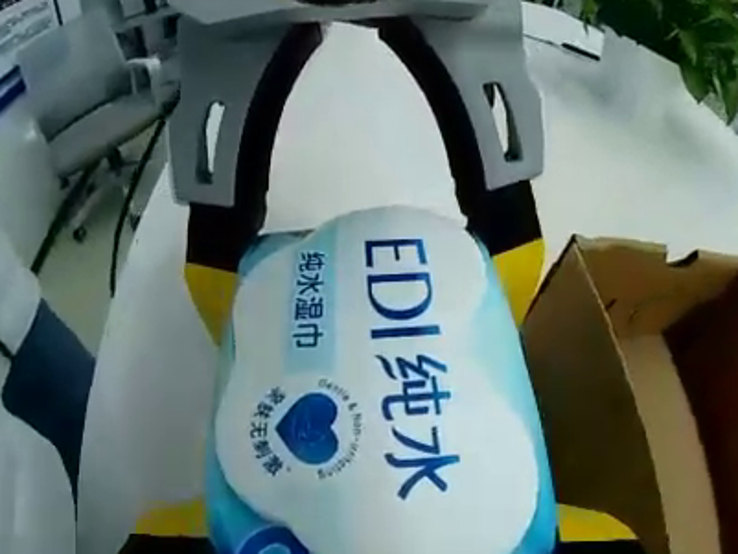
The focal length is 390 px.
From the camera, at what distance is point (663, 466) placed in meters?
0.16

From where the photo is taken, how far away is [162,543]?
0.208ft

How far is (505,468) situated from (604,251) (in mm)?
122

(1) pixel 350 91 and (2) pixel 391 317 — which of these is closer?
(2) pixel 391 317

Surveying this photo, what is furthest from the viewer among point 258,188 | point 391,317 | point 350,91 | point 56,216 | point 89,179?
point 89,179

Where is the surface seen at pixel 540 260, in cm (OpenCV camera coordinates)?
(6.0, -0.7, 12.7)

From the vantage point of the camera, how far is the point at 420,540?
0.199 feet

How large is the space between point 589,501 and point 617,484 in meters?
0.02

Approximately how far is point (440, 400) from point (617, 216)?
0.33 metres

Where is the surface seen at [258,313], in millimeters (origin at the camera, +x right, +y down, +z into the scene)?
(-28, 9, 95)

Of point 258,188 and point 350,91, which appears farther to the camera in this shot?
point 350,91

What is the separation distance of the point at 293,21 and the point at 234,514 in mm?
124

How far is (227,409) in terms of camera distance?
0.267ft

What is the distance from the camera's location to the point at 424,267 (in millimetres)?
101

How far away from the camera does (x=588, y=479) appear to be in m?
0.12

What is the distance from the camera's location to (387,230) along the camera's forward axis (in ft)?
0.36

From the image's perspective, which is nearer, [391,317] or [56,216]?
[391,317]

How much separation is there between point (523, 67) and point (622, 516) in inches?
6.05

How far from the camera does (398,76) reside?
481mm

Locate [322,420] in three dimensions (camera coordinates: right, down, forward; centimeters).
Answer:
(-1.0, 3.0, 7.8)

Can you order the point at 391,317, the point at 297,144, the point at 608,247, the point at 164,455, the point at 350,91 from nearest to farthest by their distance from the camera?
1. the point at 391,317
2. the point at 608,247
3. the point at 164,455
4. the point at 297,144
5. the point at 350,91

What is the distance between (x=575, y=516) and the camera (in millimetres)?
77

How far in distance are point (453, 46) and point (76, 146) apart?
68.75 inches
